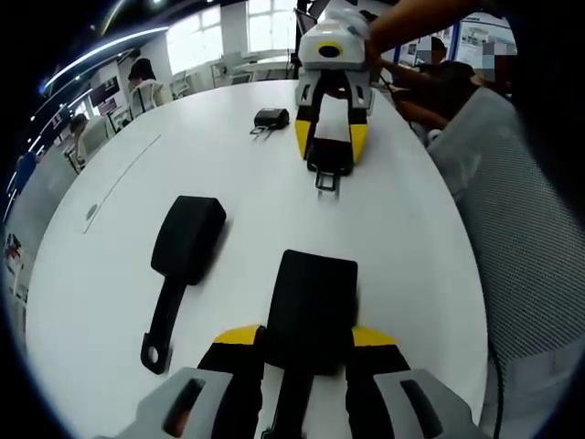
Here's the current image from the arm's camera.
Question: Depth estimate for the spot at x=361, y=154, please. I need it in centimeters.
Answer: 23.8 cm

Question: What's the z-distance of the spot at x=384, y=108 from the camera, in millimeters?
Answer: 376 mm

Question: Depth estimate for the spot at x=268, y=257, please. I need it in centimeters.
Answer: 15.3 cm

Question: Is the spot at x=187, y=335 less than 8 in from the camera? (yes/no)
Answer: yes

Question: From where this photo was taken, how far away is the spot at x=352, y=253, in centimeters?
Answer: 15.5 cm

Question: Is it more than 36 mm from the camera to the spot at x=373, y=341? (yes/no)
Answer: yes

